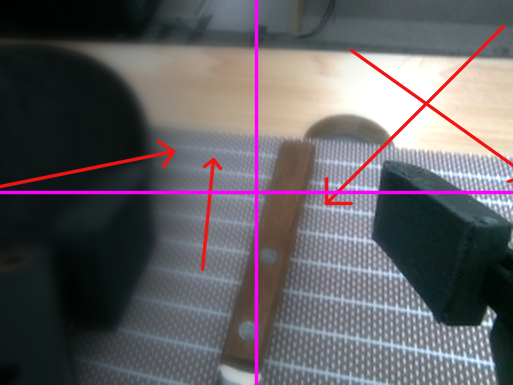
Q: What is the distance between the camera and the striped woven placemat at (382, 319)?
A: around 0.125 m
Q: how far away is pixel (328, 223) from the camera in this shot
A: around 0.148 m
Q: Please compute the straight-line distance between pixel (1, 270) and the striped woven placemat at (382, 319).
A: around 0.115 m
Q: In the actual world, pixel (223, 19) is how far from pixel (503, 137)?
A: around 1.551 m
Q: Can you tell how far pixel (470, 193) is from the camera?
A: around 0.151 m
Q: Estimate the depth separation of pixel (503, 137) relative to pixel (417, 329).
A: around 0.070 m
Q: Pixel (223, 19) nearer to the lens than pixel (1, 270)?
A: nope
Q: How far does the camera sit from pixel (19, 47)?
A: around 0.191 m
